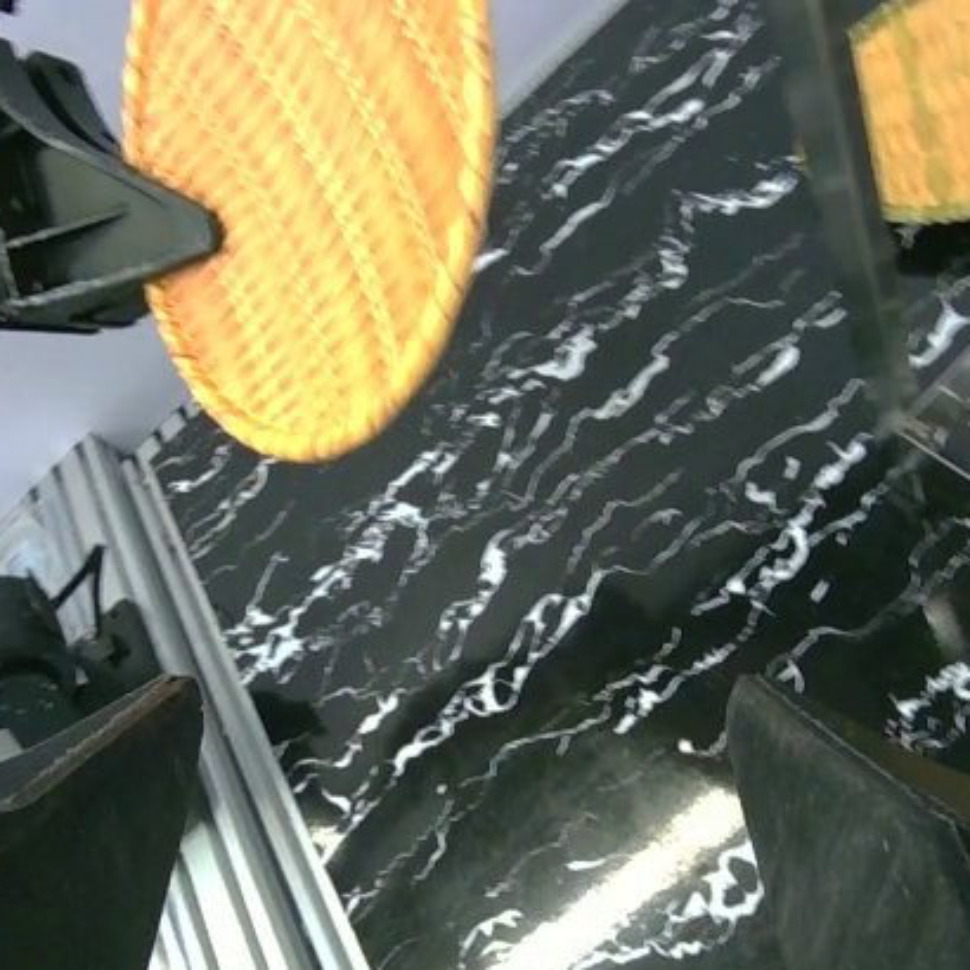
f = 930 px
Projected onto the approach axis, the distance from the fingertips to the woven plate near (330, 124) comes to 0.189 metres.
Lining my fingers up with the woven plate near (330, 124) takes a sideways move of 0.039 metres left.
